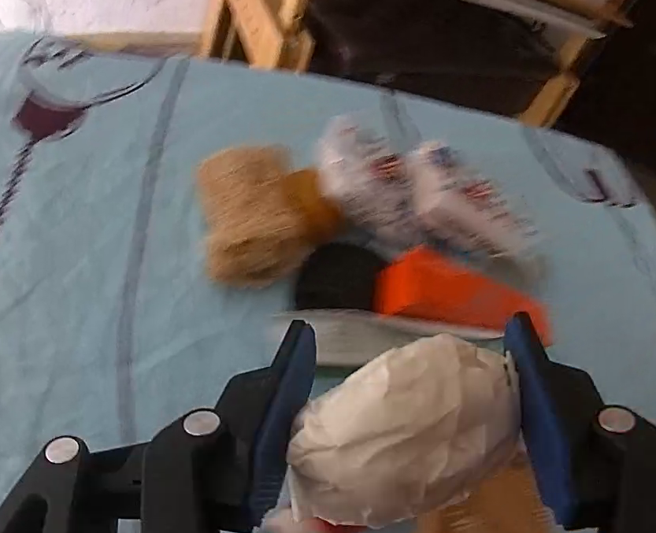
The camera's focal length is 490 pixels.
[request] Give me the depth of the point at [253, 355].
[reply] 0.204 m
[request] Next: the black disc at [339, 276] or the blue tablecloth at [11, 343], which is closer to the camera?
[reply] The blue tablecloth
[request] Give the depth of the crumpled white paper ball at [405, 442] relative to the camera.
[reply] 0.083 m
[request] What depth would a depth sensor at the camera report for the loofah sponge at [246, 213]?
[reply] 0.210 m
